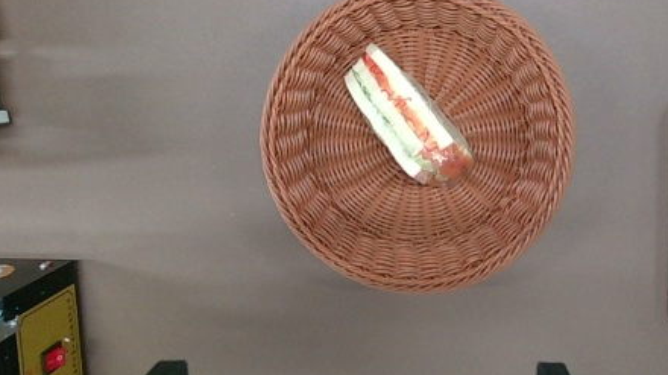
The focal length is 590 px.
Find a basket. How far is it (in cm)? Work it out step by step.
Pixel: (301, 190)
Endpoints: (307, 247), (528, 26)
Size in the image = sqrt((528 - 307)**2 + (247 - 26)**2) = 313 px
Actual size ~ 29.3 cm
Distance from the camera = focal length * actual size / size in the image = 590 * 29.3 / 313 = 55.2 cm
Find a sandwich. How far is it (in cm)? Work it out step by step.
Pixel: (407, 114)
Endpoints: (354, 65), (454, 177)
Size in the image = sqrt((454 - 354)**2 + (177 - 65)**2) = 150 px
Actual size ~ 13.7 cm
Distance from the camera = focal length * actual size / size in the image = 590 * 13.7 / 150 = 53.9 cm
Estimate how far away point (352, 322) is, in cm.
63.9
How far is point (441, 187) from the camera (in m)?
0.603
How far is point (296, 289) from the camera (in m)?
0.634
